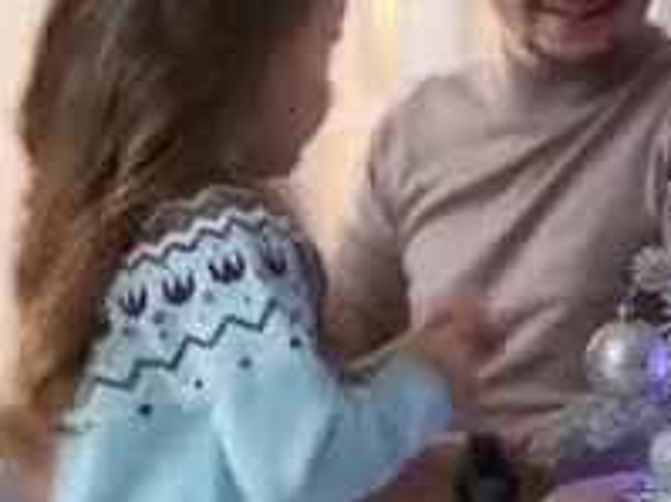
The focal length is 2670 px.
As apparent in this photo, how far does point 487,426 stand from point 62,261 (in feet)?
1.80

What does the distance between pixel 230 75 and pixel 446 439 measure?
43cm

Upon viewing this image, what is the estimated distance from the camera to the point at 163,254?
175 cm

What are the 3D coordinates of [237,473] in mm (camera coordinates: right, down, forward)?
(-63, 144, 1728)

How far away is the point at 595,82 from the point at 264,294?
2.13 feet

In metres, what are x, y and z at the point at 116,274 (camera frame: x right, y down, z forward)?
(-0.14, 0.02, 1.78)

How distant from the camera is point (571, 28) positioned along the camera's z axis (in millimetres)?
2262

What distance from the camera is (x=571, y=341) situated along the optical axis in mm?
2220

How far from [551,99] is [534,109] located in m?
0.02

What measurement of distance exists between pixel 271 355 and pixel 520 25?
0.67 m

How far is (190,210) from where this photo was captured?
69.0 inches

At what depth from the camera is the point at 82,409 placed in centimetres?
181

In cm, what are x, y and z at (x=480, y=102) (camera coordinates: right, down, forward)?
(13, -13, 239)

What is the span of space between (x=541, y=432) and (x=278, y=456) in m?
0.33

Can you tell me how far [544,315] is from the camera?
7.33ft

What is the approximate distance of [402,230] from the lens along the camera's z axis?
2.45 metres

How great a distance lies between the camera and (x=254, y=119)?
1.82 meters

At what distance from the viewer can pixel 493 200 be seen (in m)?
2.33
